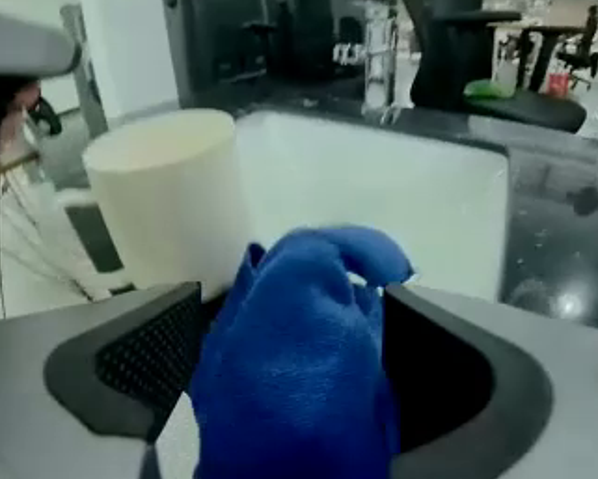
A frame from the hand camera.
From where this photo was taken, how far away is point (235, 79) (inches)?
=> 48.7 inches
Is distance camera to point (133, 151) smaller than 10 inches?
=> yep
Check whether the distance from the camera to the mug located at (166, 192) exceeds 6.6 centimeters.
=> yep
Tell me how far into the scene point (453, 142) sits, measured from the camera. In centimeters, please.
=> 34.1 centimeters
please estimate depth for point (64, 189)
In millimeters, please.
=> 292 millimeters
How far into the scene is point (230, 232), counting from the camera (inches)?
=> 6.4 inches
